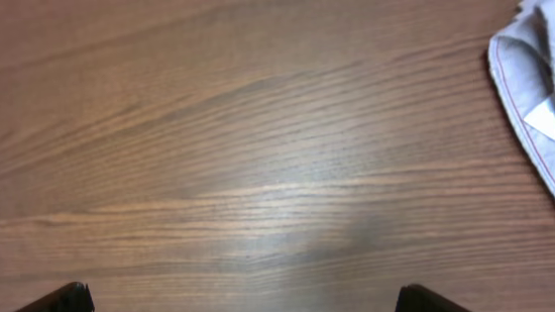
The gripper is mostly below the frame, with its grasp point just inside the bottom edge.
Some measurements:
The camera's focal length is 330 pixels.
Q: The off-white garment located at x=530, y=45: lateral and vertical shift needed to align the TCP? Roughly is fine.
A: Move the gripper 25 centimeters to the right and 6 centimeters up.
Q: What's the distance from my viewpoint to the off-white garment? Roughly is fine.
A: Looks like 29 centimeters.
